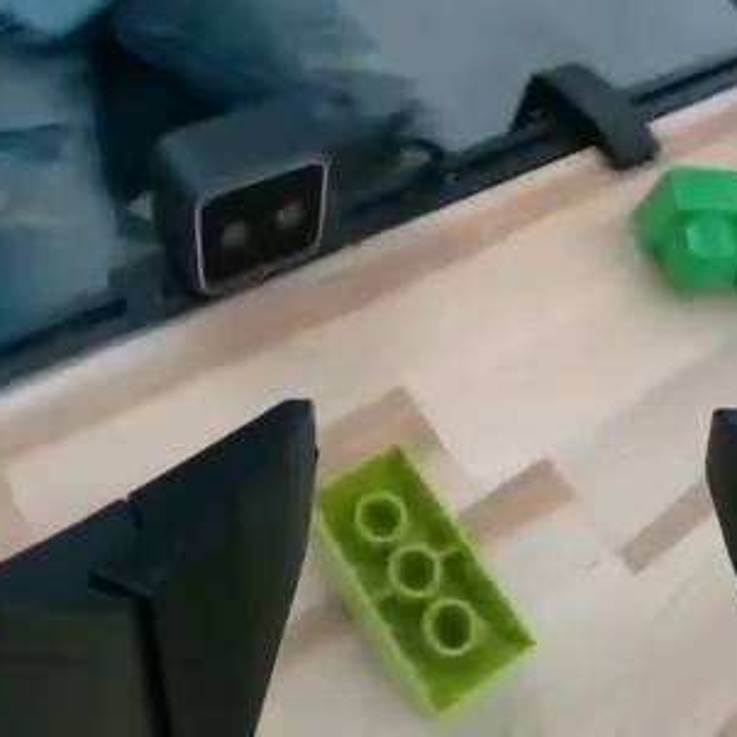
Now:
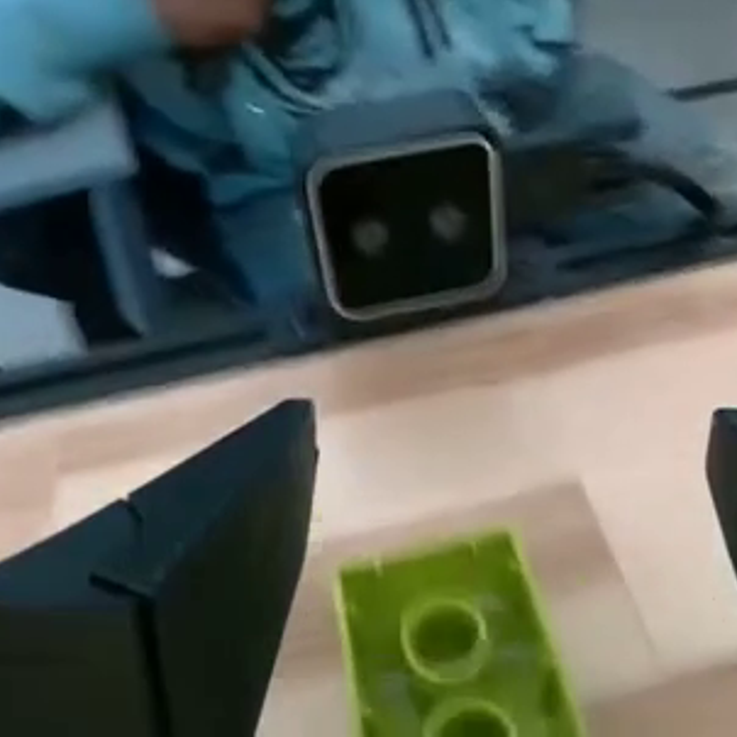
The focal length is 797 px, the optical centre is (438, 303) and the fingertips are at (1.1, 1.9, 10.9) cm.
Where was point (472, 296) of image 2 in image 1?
[299, 257]
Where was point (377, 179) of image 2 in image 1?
[243, 196]
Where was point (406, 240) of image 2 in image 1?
[258, 231]
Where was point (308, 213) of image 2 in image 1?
[188, 226]
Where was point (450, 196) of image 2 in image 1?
[293, 197]
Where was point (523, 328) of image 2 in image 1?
[336, 272]
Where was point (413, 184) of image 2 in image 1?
[268, 194]
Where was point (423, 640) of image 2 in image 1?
[368, 523]
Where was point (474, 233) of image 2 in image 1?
[306, 217]
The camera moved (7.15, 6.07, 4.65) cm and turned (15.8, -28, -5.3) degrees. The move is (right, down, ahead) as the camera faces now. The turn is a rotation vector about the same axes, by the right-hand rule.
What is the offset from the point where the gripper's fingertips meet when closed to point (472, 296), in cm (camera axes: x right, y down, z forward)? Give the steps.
Match in image 1: (299, 257)
Lens distortion: small
With the camera's turn undone = (299, 257) rotated by (-15.8, 28, 5.3) degrees = (696, 492)
Parallax in x = 696 - 472 = 224 px
Pixels from centre = 696 - 438 = 258 px
Depth = (focal length * move right - pixels from centre * move ahead) / parallax = (797 * 7.15 - 258 * 4.65) / 224 = (5698.55 - 1199.7) / 224 = 4498.85 / 224 = 20.1 cm
Right of the camera = (x - centre x) * depth / focal length = (472 - 438) * 20.1 / 797 = 0.9 cm
Down from the camera = (y - centre y) * depth / focal length = (296 - 303) * 20.1 / 797 = -0.2 cm
From the fingertips = (right, down, depth) - fingertips = (0.9, -0.2, 20.1) - (1.1, 1.9, 10.9) = (-0.2, -2.1, 9.2) cm
Between the fingers? no
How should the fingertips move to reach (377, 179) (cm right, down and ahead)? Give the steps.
Match in image 1: (243, 196)
Lens distortion: small
With the camera's turn undone = (243, 196) rotated by (-15.8, 28, 5.3) degrees = (643, 422)
Parallax in x = 643 - 377 = 266 px
Pixels from centre = 643 - 438 = 205 px
Depth = (focal length * move right - pixels from centre * move ahead) / parallax = (797 * 7.15 - 205 * 4.65) / 266 = (5698.55 - 953.25) / 266 = 4745.3 / 266 = 17.8 cm
Right of the camera = (x - centre x) * depth / focal length = (377 - 438) * 17.8 / 797 = -1.4 cm
Down from the camera = (y - centre y) * depth / focal length = (179 - 303) * 17.8 / 797 = -2.8 cm
From the fingertips = (right, down, depth) - fingertips = (-1.4, -2.8, 17.8) - (1.1, 1.9, 10.9) = (-2.5, -4.7, 6.9) cm
Between the fingers? no
